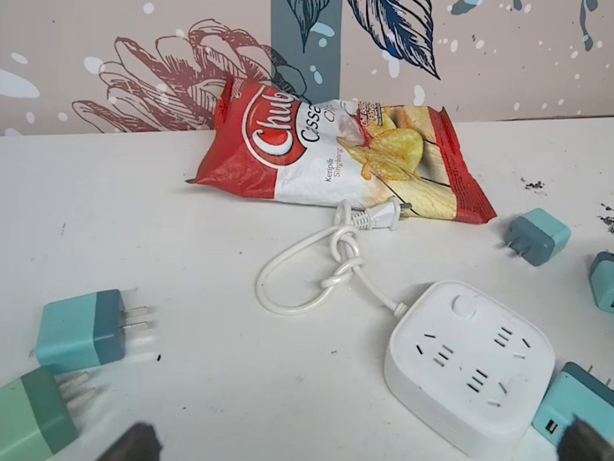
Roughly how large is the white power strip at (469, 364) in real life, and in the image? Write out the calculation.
Physical span ~ 9.8 cm
Opposite edges: (429, 425), (507, 308)
Span in the image = sqrt((507 - 429)**2 + (425 - 308)**2) = 141 px
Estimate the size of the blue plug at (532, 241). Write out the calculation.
Physical span ~ 4.6 cm
Opposite edges: (522, 256), (551, 216)
Span in the image = sqrt((551 - 522)**2 + (256 - 216)**2) = 49 px
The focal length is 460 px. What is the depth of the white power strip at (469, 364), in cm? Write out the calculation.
Depth = focal length * physical span / span in the image = 460 * 9.8 / 141 = 32.0 cm
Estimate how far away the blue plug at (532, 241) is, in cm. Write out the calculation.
Depth = focal length * physical span / span in the image = 460 * 4.6 / 49 = 43.2 cm
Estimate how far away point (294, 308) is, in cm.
35.0
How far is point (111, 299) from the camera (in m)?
0.311
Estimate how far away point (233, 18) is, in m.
0.514
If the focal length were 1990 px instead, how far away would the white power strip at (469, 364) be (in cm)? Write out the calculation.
Depth = focal length * physical span / span in the image = 1990 * 9.8 / 141 = 138.3 cm
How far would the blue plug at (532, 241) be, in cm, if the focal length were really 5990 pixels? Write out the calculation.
Depth = focal length * physical span / span in the image = 5990 * 4.6 / 49 = 562.3 cm
